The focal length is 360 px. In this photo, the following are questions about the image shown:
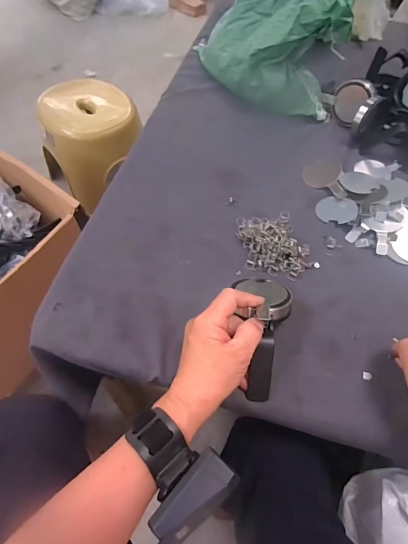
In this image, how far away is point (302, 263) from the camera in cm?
44.6

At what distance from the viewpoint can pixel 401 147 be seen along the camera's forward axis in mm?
585

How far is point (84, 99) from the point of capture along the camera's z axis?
39.64 inches

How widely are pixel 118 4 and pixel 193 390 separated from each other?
2.170 metres

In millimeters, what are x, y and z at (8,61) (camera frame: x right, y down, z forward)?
(-867, -930, 1586)

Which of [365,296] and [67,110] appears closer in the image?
[365,296]

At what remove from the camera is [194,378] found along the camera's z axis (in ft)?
1.007

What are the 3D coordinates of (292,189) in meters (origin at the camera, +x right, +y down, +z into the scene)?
(0.129, -0.119, 0.515)

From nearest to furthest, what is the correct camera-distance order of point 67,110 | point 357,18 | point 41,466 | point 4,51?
point 41,466 < point 357,18 < point 67,110 < point 4,51

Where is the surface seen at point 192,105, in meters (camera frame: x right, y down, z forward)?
(-0.021, -0.294, 0.627)

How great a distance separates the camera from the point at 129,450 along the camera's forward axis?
28.1 centimetres

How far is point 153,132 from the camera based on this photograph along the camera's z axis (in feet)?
1.901

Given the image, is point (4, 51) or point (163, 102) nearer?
point (163, 102)

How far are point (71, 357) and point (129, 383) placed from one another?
190mm

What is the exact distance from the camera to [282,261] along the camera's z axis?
445mm

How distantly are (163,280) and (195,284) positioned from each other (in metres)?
0.039

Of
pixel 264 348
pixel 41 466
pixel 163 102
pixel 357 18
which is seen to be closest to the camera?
pixel 264 348

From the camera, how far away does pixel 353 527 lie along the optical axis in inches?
18.72

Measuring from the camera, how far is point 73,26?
6.284 ft

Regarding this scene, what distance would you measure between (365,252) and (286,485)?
0.295 m

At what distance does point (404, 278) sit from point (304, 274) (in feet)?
0.423

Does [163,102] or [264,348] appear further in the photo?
[163,102]

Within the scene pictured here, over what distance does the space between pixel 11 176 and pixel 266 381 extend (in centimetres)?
70.1
